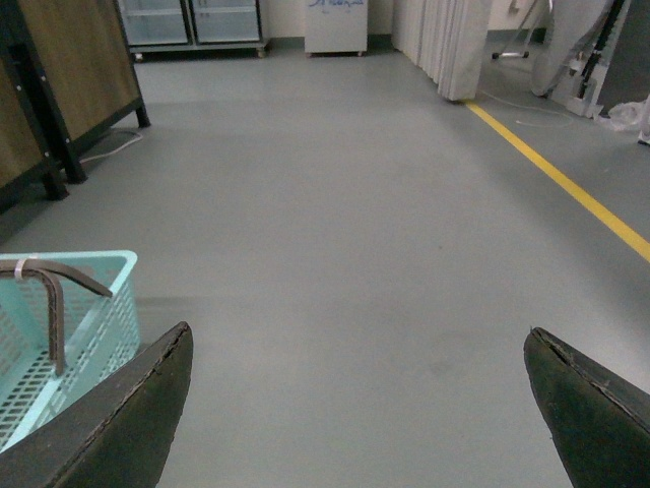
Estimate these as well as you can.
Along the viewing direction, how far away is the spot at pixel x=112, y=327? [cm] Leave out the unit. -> 66.8
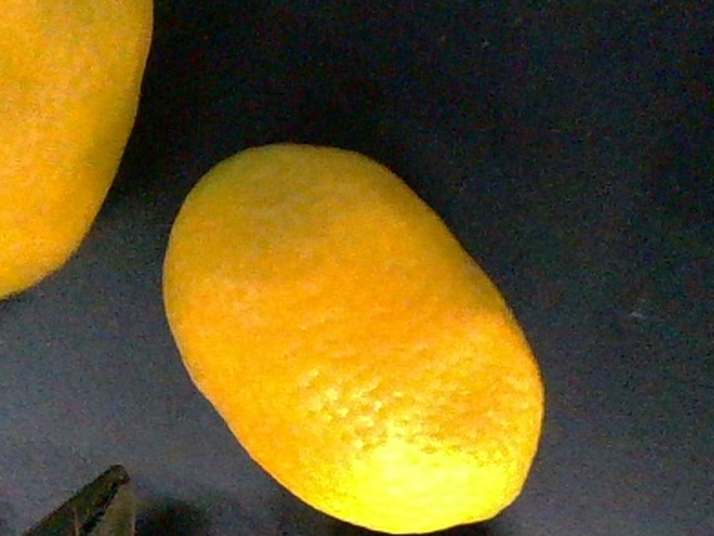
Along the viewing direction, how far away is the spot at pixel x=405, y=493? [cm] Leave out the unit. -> 11.3
